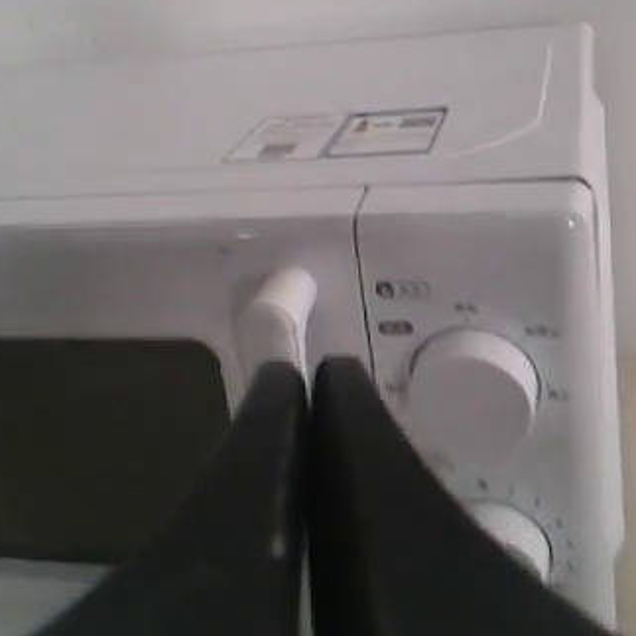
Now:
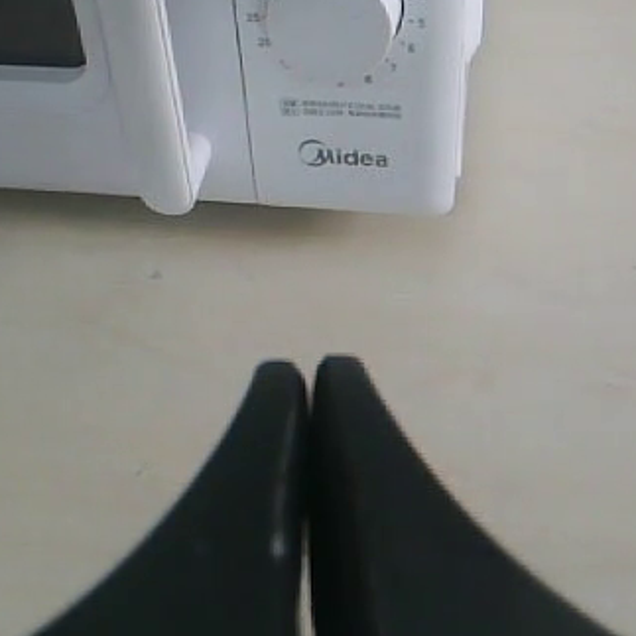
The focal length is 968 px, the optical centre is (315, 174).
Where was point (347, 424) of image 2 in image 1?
on the gripper
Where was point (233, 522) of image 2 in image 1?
on the gripper
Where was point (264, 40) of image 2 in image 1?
hidden
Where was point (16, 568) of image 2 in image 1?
out of view
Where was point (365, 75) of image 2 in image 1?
hidden
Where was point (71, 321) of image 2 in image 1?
out of view
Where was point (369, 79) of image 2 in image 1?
hidden
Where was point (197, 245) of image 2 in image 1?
out of view
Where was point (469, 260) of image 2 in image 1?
out of view
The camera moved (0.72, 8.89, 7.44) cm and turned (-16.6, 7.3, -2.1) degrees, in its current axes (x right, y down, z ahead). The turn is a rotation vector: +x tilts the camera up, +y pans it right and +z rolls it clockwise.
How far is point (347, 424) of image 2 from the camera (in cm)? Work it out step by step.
In image 1: it moves with the camera, so can't triangulate
Depth: about 10.0 cm
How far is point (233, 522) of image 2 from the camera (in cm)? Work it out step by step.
In image 1: it moves with the camera, so can't triangulate
Depth: about 8.1 cm
